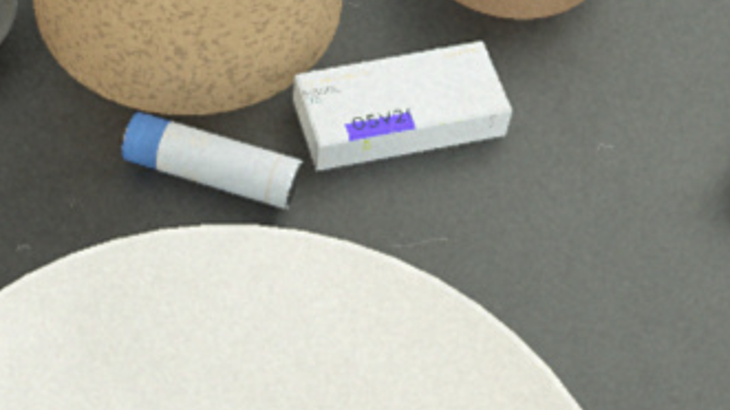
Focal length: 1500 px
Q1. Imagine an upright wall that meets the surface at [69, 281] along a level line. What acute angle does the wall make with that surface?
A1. Roughly 18°.

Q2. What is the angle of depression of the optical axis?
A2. Roughly 56°.

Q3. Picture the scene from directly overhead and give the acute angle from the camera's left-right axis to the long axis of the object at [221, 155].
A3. Roughly 17°.

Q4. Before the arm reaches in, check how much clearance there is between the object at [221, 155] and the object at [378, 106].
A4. Roughly 0.006 m.

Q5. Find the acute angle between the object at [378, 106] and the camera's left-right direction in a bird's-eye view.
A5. Roughly 16°.

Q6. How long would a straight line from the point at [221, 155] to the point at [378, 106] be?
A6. Roughly 0.049 m.

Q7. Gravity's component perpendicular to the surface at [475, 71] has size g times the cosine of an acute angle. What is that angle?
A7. Roughly 0°.

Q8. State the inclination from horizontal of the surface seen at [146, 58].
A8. Roughly 90°.

